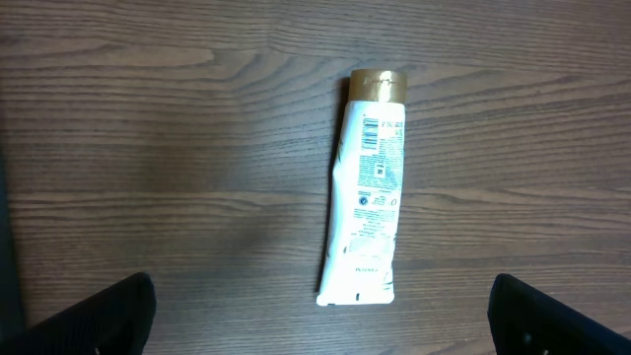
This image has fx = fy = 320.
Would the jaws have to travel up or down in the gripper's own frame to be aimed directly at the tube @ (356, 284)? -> Shift down.
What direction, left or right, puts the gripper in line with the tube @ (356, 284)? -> Looks like right.
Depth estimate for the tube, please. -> I'd estimate 11 inches.
